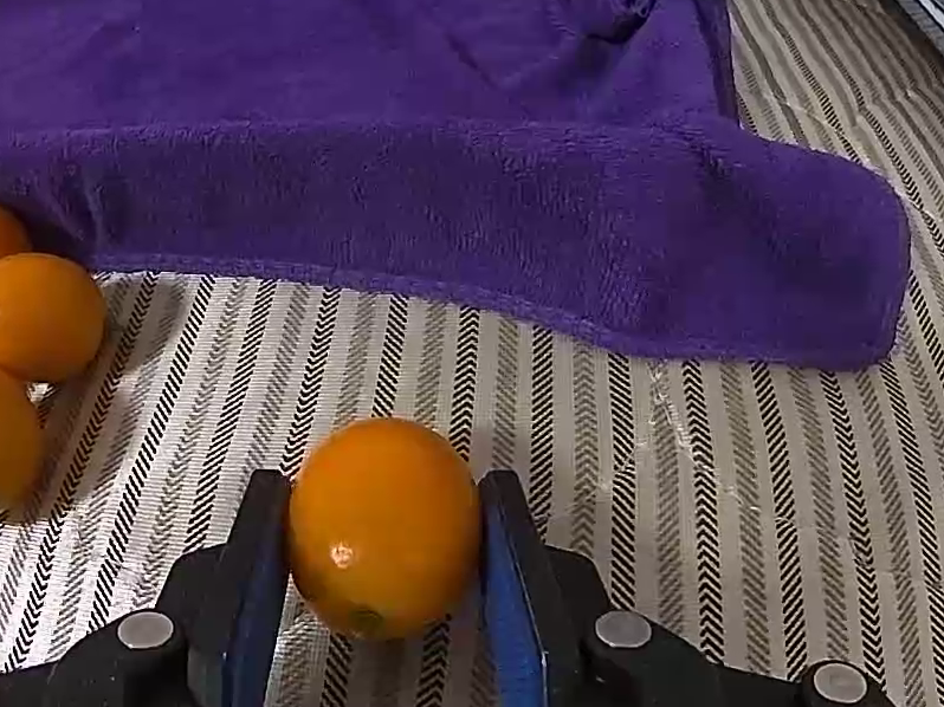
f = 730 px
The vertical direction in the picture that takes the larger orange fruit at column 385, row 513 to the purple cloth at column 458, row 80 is up.
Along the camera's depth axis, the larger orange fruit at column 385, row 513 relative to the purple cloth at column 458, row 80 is closer.
